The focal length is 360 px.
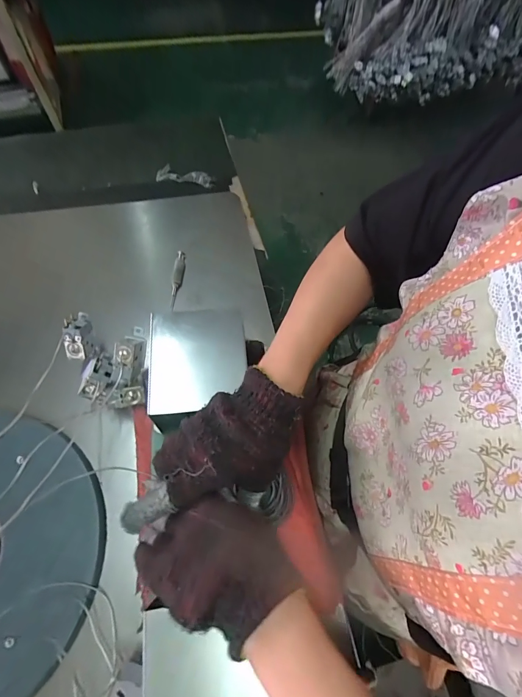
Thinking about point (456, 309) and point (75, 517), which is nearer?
point (456, 309)

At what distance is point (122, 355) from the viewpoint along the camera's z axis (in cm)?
42.2

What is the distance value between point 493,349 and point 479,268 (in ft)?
0.180

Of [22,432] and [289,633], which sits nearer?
[289,633]

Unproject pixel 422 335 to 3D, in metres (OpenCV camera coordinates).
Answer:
(0.111, -0.009, 0.245)

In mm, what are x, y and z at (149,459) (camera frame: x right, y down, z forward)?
(-137, 136, 437)

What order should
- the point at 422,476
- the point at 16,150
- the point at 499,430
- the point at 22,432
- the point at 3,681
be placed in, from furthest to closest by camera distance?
the point at 16,150, the point at 22,432, the point at 3,681, the point at 422,476, the point at 499,430

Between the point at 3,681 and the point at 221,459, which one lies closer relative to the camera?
the point at 221,459

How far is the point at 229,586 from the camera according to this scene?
269 mm

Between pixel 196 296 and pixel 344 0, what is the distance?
2.493 metres

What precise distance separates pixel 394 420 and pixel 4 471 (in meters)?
0.442

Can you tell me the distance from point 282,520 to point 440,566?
235mm

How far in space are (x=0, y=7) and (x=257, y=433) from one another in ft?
5.684

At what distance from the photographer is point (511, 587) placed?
0.173 metres

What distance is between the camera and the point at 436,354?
235 mm

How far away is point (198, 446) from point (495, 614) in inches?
8.77

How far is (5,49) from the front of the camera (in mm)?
1551

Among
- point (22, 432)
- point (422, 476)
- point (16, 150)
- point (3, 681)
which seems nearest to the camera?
point (422, 476)

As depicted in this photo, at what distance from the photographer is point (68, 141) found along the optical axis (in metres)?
0.848

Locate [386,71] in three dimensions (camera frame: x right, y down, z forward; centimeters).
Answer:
(68.5, -151.6, 194.8)

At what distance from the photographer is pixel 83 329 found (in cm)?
44.7

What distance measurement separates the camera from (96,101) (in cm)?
144.8

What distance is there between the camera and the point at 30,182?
0.925 m
